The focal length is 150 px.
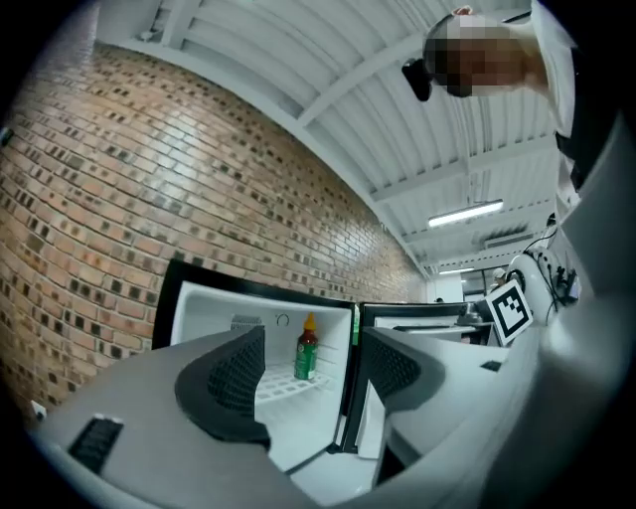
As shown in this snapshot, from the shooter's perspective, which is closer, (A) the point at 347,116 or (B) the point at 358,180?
(A) the point at 347,116

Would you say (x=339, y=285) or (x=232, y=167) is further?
(x=339, y=285)

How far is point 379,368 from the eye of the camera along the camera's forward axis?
0.068m

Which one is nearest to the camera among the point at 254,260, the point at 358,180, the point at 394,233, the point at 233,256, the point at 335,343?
the point at 335,343

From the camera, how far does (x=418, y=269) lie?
3.950 meters

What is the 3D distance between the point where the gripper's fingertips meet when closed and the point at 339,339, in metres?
0.326

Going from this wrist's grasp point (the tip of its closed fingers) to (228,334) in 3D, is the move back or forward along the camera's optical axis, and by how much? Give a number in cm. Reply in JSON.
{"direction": "back", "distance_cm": 4.0}

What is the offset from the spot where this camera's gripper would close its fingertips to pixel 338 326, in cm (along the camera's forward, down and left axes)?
(27.4, 15.5, -5.7)

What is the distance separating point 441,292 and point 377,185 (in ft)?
13.912

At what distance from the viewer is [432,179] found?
1606 mm

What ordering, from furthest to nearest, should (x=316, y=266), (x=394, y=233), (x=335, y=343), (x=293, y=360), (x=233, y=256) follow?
(x=394, y=233)
(x=316, y=266)
(x=233, y=256)
(x=293, y=360)
(x=335, y=343)

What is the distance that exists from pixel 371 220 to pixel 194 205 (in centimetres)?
190.4

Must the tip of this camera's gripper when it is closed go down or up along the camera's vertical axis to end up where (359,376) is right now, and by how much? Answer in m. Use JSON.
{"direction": "down", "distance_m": 0.253}

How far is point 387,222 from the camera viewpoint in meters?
2.342

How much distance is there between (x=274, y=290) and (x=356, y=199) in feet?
5.673

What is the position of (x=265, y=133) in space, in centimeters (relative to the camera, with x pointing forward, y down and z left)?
(89.3, -84.7, 35.3)

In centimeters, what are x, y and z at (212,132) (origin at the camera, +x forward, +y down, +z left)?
(61.4, -66.7, 57.8)

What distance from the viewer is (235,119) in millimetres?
723

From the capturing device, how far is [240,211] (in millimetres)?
698

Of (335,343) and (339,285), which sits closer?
(335,343)

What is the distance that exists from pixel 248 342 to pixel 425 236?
3.808 m

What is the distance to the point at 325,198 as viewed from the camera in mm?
1244

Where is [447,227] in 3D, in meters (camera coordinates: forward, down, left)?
(2.586, -0.510, -2.854)

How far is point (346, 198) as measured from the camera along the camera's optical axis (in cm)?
152.5

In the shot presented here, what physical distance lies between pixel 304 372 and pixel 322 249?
836mm

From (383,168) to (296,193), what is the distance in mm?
1527

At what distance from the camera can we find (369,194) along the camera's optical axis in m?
2.178
